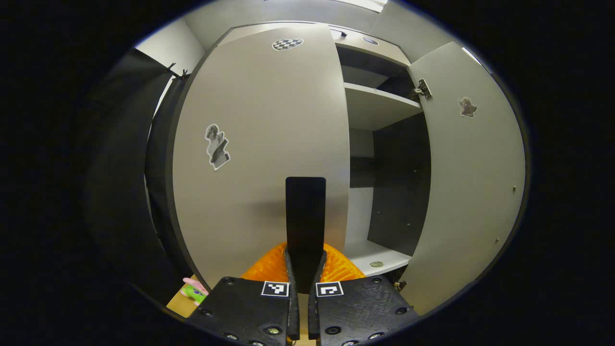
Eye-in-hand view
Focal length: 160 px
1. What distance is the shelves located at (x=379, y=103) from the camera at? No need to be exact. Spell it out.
Twenty-seven centimetres
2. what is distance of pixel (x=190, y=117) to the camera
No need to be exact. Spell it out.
Seventeen centimetres
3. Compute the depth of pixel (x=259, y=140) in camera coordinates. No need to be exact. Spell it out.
Nineteen centimetres
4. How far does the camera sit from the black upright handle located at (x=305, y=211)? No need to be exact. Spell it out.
Twelve centimetres
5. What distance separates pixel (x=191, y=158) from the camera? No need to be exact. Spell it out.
Eighteen centimetres
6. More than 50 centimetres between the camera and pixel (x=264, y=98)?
No
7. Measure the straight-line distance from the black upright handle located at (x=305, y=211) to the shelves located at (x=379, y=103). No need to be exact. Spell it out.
Thirty-one centimetres
